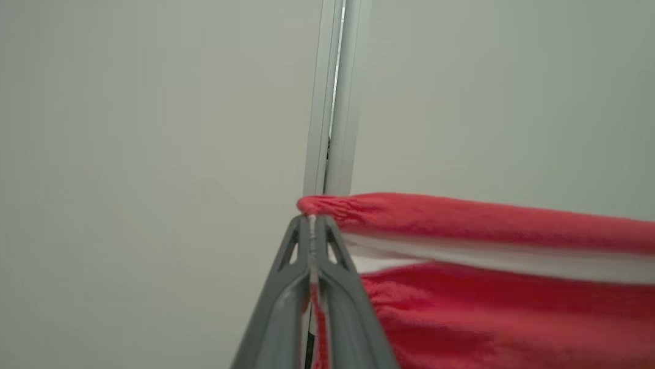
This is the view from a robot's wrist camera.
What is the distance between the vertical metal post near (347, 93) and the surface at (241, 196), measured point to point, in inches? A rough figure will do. Somewhere around 8 in.
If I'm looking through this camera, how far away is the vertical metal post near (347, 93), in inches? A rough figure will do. Estimated at 17 in.
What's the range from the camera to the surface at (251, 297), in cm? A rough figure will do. I'd say 41 cm.
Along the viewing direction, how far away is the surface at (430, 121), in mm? Approximately 478 mm.
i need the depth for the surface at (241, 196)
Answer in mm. Somewhere near 390 mm.
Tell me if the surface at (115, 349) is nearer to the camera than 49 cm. yes
